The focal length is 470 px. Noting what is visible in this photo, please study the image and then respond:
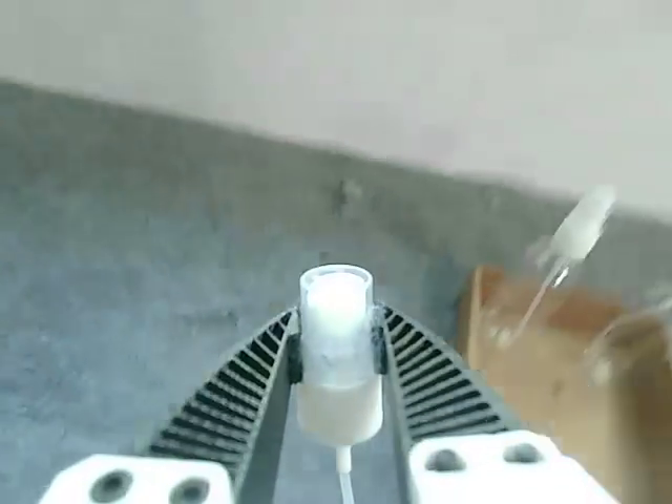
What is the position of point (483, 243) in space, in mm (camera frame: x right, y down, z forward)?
(130, -7, 418)

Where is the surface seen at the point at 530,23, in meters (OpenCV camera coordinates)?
(0.147, -0.171, 0.358)

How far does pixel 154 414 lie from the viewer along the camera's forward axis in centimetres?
30.7

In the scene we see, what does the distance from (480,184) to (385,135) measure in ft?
0.34

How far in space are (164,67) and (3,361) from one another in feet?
0.89

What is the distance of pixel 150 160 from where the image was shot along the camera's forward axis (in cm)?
42.8

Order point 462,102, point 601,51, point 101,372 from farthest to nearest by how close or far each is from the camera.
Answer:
point 462,102, point 601,51, point 101,372

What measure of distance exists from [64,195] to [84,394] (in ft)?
0.57

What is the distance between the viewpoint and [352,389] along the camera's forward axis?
0.412 ft

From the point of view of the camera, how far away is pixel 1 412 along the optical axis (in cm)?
29.7

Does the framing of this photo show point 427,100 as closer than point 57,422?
No

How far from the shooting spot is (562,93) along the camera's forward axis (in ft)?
1.31

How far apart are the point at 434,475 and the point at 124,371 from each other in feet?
0.97

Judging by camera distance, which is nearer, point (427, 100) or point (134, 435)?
point (134, 435)

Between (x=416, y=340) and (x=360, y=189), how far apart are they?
32.9 cm

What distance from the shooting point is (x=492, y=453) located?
0.08 m

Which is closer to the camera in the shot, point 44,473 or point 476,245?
point 44,473

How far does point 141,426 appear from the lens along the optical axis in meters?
0.30

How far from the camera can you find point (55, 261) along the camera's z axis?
0.36 m

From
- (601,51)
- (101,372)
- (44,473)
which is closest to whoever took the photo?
(44,473)

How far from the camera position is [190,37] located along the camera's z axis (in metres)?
0.40

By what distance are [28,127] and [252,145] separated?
0.663ft

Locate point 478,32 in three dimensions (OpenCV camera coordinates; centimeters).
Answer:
(11.0, -16.9, 36.8)
